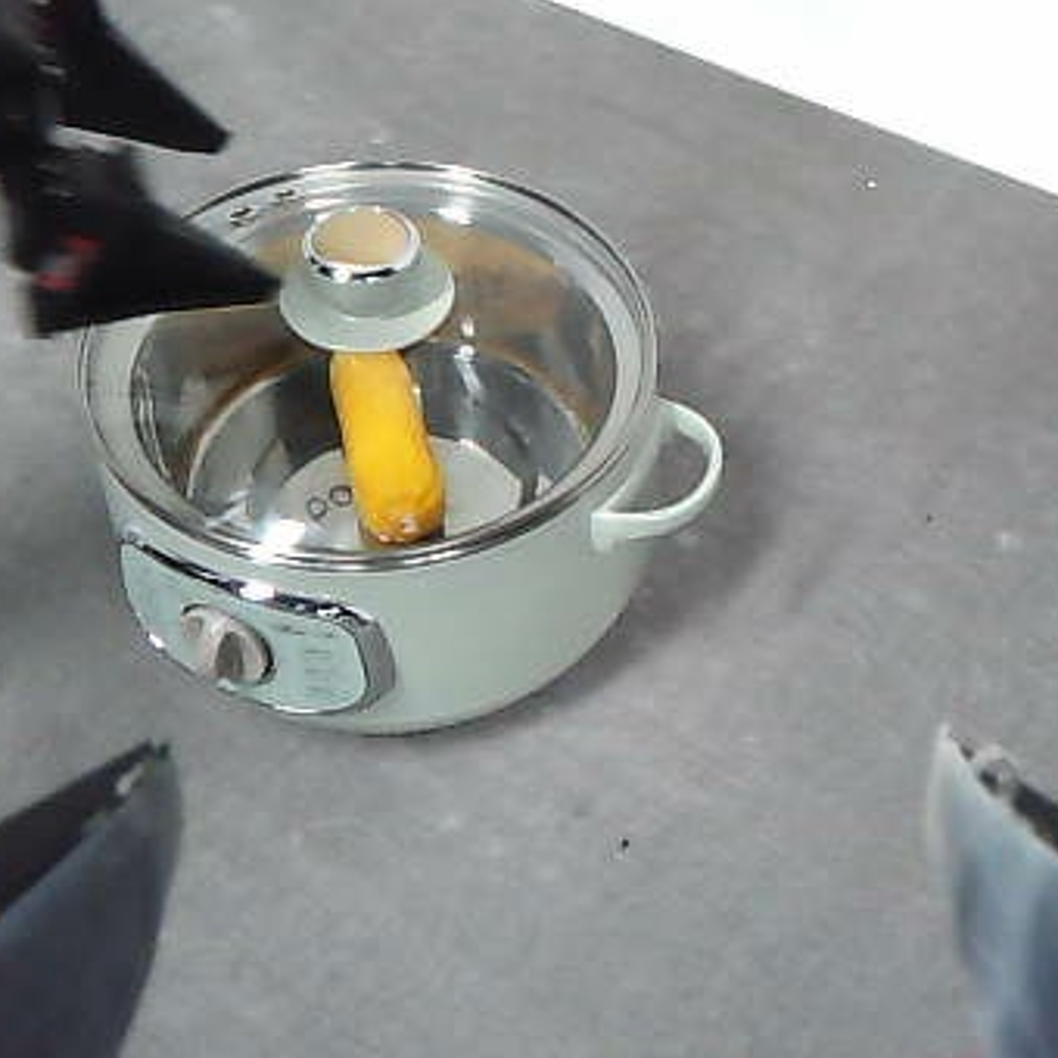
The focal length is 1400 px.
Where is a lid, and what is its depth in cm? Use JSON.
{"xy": [508, 303], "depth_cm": 65.4}
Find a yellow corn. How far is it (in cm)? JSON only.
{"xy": [390, 465], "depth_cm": 59.7}
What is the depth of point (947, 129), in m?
0.89
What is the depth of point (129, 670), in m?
0.64
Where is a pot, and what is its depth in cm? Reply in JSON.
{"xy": [259, 589], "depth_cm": 52.7}
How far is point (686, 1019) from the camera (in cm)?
54.2
